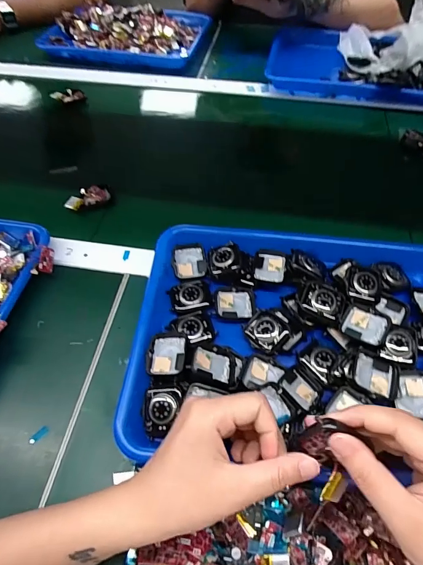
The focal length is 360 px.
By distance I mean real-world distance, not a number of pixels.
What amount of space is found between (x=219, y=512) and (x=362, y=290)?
0.796 ft

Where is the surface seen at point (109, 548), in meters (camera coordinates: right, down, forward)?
(-0.063, 0.164, 0.222)

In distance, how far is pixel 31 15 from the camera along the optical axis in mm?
861

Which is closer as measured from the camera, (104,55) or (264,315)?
(264,315)

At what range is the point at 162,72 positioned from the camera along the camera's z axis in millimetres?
761

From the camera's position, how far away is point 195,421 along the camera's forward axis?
0.23m

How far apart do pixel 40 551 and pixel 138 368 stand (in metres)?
0.14

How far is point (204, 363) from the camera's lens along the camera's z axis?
329 millimetres

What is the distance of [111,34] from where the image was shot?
0.77 meters

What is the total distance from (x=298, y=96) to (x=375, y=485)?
66.3cm

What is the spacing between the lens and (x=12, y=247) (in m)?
0.43

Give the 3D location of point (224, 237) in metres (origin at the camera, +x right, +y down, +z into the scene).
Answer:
(0.014, -0.050, 0.405)

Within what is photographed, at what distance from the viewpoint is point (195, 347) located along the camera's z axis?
33.2cm

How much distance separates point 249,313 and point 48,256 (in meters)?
0.24

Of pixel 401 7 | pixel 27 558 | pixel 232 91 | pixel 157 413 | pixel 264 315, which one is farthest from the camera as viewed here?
pixel 401 7

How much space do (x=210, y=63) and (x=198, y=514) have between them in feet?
2.64

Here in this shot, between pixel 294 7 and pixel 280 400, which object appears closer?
pixel 280 400

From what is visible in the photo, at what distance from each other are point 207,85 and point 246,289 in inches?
19.13

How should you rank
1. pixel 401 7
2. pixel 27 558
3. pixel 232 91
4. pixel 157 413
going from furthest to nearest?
pixel 401 7 > pixel 232 91 > pixel 157 413 > pixel 27 558

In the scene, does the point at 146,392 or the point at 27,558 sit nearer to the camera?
the point at 27,558

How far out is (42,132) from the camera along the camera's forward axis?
1194mm

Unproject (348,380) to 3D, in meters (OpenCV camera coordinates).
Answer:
(0.121, 0.086, 0.317)

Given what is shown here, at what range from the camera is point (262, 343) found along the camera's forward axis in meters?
0.34
